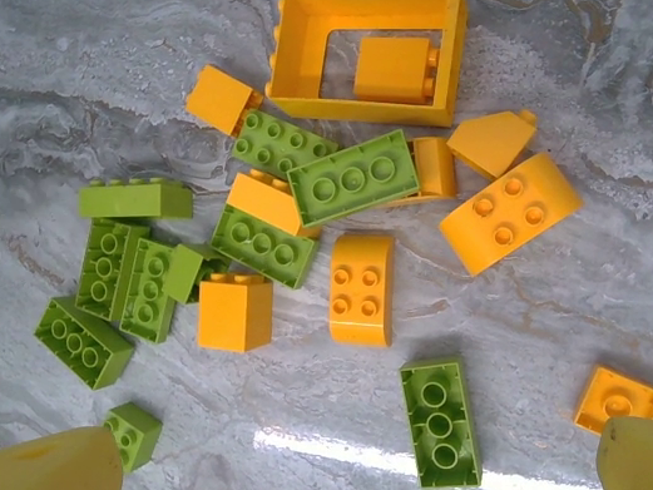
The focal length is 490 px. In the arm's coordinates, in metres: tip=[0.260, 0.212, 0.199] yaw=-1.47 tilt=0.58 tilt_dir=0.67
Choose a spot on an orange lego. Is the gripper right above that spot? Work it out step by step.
Orange lego: at (532, 197)
Where the gripper would land: (469, 334)
Offset right in the image ≈ 0.035 m
Offset up in the image ≈ 0.067 m
Image right, in the arm's axes = (cos(yaw), sin(yaw)) = (cos(-1.47), sin(-1.47)) = (0.101, -0.995)
Image up, in the arm's axes = (-sin(yaw), cos(yaw)) = (0.995, 0.101)
Move = offset right · image right + offset up · image up = 0.035 · (0.101, -0.995) + 0.067 · (0.995, 0.101) = (0.070, -0.028) m
New position = tip + move = (0.260, 0.212) + (0.070, -0.028) = (0.330, 0.184) m
Distance to move = √(0.070² + (-0.028)²) = 0.075 m
Lined up (within 0.02 m)? 0.075 ≥ 0.02, so no
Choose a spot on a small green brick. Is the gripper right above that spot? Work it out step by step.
Small green brick: at (135, 429)
Where the gripper would land: (469, 334)
Offset right in the image ≈ -0.209 m
Offset up in the image ≈ -0.062 m
Image right, in the arm's axes = (cos(yaw), sin(yaw)) = (cos(-1.47), sin(-1.47)) = (0.101, -0.995)
Image up, in the arm's axes = (-sin(yaw), cos(yaw)) = (0.995, 0.101)
Move = offset right · image right + offset up · image up = -0.209 · (0.101, -0.995) + (-0.062) · (0.995, 0.101) = (-0.083, 0.202) m
New position = tip + move = (0.260, 0.212) + (-0.083, 0.202) = (0.177, 0.414) m
Distance to move = √((-0.083)² + 0.202²) = 0.218 m
Lined up (within 0.02 m)? 0.218 ≥ 0.02, so no
